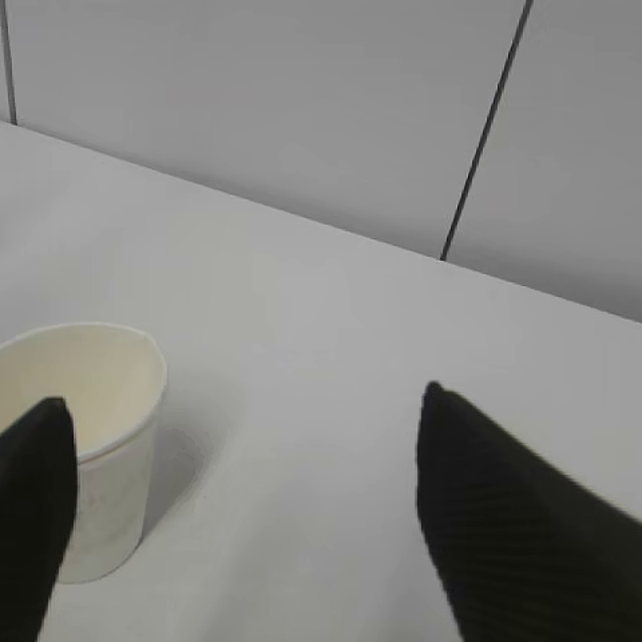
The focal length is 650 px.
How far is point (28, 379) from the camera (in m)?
0.27
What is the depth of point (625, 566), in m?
0.07
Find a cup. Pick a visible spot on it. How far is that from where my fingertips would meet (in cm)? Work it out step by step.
Where the fingertips would meet: at (248, 434), depth ≈ 12.1 cm
Cup: at (107, 368), depth ≈ 27.9 cm
Forward = object depth − fingertip depth = 27.9 − 12.1 = 15.8 cm
Right of the fingertips ≈ -6.1 cm
Down from the fingertips ≈ 0.5 cm
Total distance = √(forward² + right² + down²) = √(15.8² + (-6.1)² + 0.5²) = 16.9 cm
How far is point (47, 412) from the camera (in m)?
0.11
